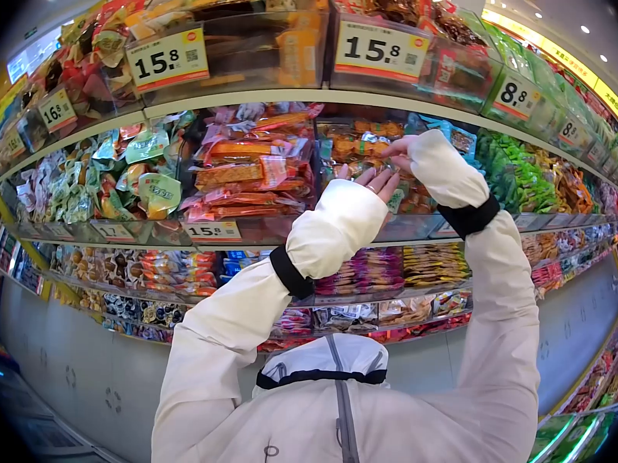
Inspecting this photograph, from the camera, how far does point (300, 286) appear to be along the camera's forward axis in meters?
0.264

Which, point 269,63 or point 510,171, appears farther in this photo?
point 510,171

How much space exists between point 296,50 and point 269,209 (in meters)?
0.209

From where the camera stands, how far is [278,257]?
0.270 metres

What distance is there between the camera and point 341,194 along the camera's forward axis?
29.1cm

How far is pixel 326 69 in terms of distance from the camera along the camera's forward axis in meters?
0.197

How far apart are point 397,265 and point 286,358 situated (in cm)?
33.6

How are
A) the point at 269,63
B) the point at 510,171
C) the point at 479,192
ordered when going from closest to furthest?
the point at 269,63 → the point at 479,192 → the point at 510,171

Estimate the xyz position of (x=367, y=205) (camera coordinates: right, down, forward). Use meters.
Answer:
(0.070, -0.031, 0.280)

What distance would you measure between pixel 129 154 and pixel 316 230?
0.332 metres

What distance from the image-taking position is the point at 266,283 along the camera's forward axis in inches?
10.32

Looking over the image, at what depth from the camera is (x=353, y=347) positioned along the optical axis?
19.67 inches

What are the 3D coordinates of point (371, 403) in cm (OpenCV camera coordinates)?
(7.4, 21.0, 22.6)

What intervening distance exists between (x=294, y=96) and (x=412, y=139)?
0.231 m

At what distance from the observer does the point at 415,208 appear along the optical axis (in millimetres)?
357

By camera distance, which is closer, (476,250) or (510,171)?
(476,250)

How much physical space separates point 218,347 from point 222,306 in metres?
0.053

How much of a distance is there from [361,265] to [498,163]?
16.65 inches

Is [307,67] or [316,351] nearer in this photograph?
[307,67]

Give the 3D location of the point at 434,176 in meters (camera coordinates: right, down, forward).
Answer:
(0.153, -0.066, 0.255)

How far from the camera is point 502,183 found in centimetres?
41.2

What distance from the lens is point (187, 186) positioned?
34.6cm

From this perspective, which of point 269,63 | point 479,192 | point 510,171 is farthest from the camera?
point 510,171
